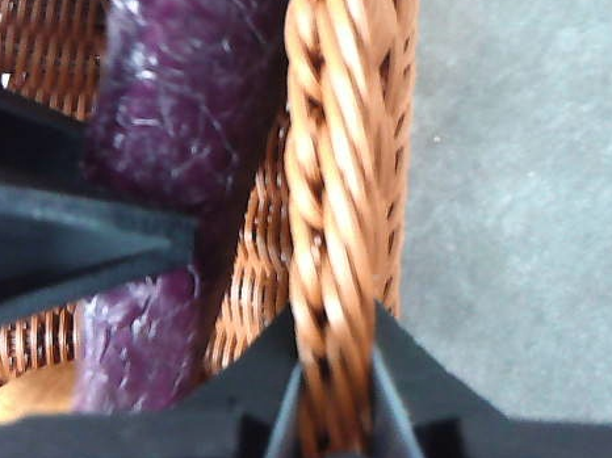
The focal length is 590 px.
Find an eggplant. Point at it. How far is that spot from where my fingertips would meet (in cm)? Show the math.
Where the fingertips would meet: pixel (340, 302), depth ≈ 13.4 cm
Eggplant: pixel (195, 66), depth ≈ 11.9 cm
Ahead = object depth - fingertip depth = 11.9 - 13.4 = -1.5 cm
Right of the fingertips ≈ -2.9 cm
Down from the fingertips ≈ -5.1 cm
Distance = √(ahead² + right² + down²) = √((-1.5)² + (-2.9)² + (-5.1)²) = 6.1 cm
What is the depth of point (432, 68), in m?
0.261
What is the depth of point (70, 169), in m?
0.156
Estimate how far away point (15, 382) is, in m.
0.206
